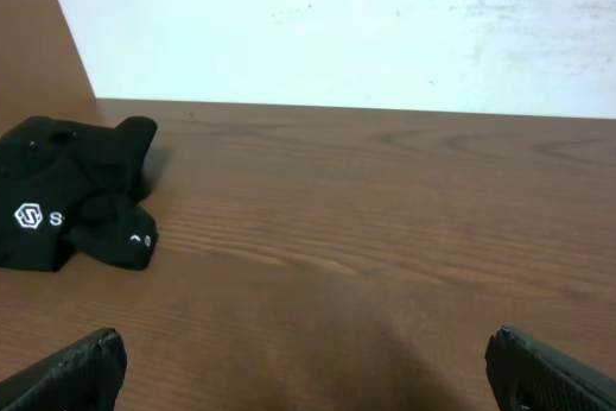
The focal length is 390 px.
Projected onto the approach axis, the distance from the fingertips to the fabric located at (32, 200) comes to 23.0 cm.
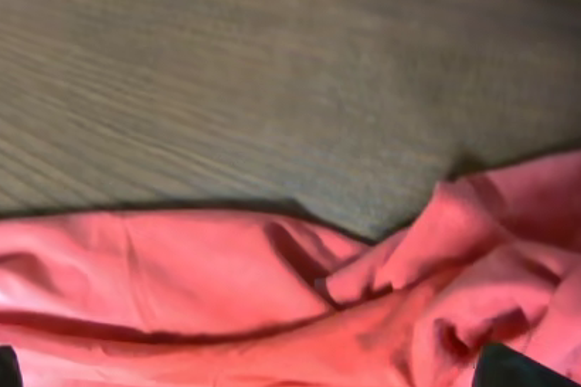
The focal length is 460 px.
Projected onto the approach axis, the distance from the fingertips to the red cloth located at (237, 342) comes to 11.7 cm.
